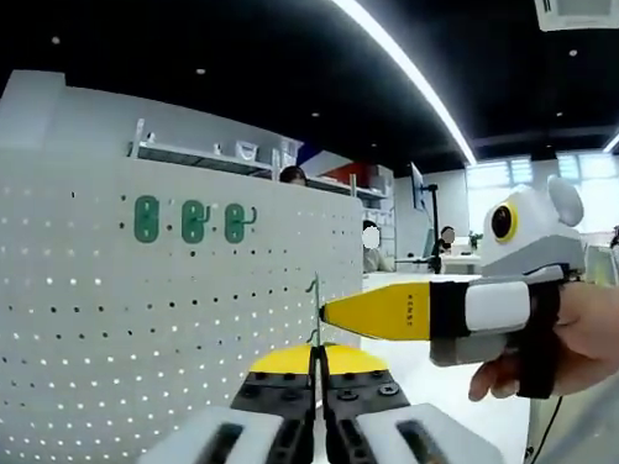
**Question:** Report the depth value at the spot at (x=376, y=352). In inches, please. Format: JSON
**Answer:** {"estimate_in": 24.0}

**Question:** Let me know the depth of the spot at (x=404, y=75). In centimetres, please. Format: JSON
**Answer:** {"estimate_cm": 243.6}

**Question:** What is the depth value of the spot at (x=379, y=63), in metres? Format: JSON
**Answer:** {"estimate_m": 2.252}

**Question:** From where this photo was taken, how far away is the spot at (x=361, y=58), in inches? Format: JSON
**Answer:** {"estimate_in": 86.2}

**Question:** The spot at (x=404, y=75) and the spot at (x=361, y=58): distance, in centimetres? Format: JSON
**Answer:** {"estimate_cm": 60.5}

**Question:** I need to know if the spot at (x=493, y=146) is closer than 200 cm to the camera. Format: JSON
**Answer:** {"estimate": false}

